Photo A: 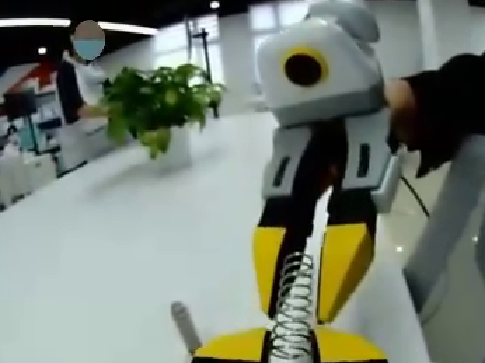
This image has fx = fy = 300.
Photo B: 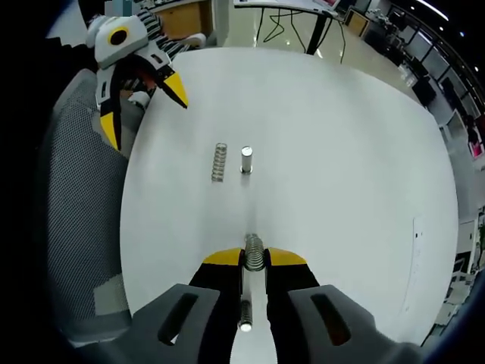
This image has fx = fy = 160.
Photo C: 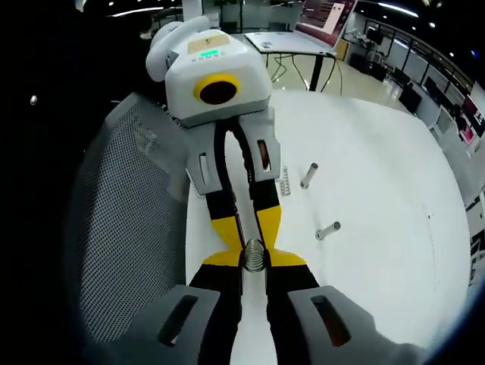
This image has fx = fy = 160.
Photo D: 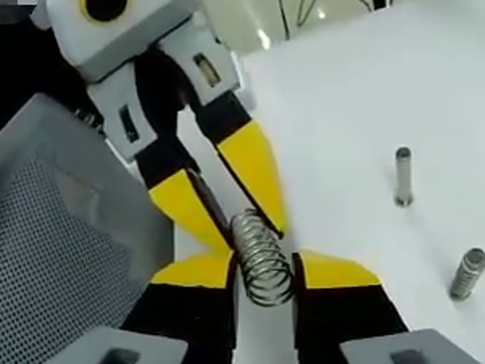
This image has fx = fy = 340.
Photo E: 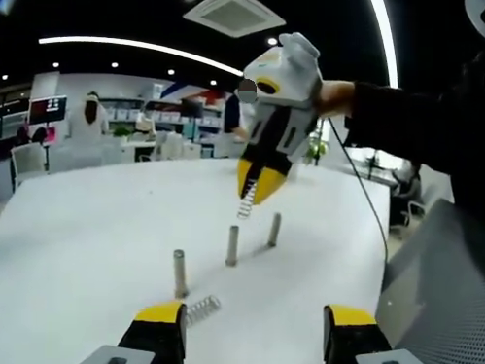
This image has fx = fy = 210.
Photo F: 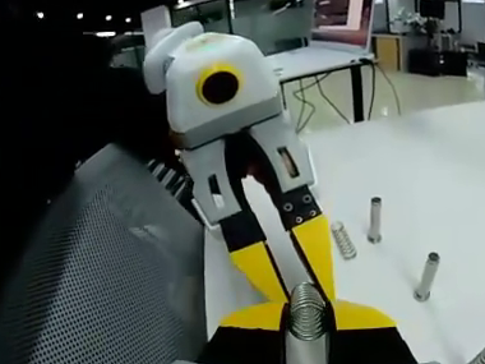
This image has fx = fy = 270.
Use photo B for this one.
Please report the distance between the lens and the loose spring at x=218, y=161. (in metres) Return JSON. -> {"estimate_m": 0.21}
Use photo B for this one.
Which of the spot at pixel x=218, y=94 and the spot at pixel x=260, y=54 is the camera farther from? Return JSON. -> {"estimate": "spot at pixel x=260, y=54"}
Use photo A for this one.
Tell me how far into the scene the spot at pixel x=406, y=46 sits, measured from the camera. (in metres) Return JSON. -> {"estimate_m": 4.08}
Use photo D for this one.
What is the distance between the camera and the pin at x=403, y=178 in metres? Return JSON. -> {"estimate_m": 0.23}
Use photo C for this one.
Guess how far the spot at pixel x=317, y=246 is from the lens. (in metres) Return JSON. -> {"estimate_m": 0.22}
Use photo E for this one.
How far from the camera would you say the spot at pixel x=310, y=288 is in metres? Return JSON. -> {"estimate_m": 0.23}
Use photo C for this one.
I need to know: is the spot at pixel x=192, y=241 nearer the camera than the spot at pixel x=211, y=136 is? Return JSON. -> {"estimate": false}
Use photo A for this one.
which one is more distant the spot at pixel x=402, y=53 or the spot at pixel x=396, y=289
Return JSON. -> {"estimate": "spot at pixel x=402, y=53"}
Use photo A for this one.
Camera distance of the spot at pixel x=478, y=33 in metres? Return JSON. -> {"estimate_m": 3.10}
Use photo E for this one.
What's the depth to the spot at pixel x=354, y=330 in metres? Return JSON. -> {"estimate_m": 0.06}
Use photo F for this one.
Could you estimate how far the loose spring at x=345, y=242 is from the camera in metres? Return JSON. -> {"estimate_m": 0.28}
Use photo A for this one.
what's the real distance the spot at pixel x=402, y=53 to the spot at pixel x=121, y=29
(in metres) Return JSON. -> {"estimate_m": 5.09}
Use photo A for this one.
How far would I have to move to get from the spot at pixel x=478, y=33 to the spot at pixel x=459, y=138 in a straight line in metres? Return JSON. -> {"estimate_m": 5.00}
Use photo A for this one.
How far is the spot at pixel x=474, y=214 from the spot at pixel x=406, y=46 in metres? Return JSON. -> {"estimate_m": 5.18}
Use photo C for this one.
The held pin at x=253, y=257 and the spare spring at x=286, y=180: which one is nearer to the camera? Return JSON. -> {"estimate": "held pin"}
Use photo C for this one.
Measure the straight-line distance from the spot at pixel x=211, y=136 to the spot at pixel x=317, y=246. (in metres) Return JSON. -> {"estimate_m": 0.21}
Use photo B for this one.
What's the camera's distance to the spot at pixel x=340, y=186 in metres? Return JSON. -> {"estimate_m": 0.22}
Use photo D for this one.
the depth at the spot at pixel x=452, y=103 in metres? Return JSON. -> {"estimate_m": 0.30}
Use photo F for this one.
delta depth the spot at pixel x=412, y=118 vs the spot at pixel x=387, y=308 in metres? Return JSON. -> {"estimate_m": 0.34}
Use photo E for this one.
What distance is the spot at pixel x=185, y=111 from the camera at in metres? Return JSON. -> {"estimate_m": 4.24}
